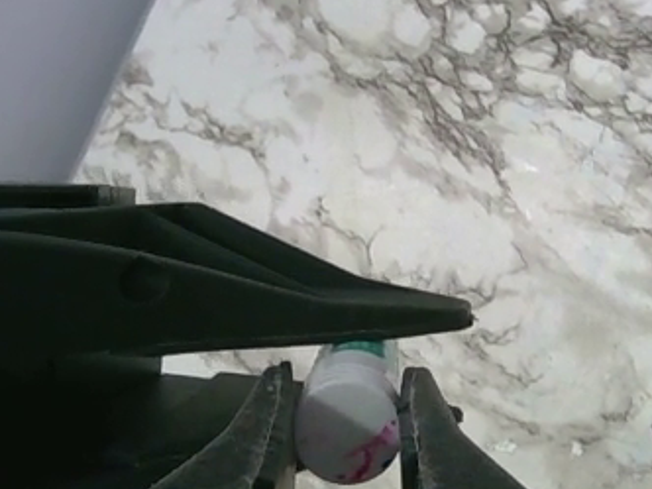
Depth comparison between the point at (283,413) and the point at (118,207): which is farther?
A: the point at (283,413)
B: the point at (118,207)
B
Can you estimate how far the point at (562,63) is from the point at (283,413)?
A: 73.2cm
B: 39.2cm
B
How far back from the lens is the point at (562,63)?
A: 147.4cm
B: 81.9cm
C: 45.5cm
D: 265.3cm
C
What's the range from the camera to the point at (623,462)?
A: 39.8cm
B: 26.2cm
A
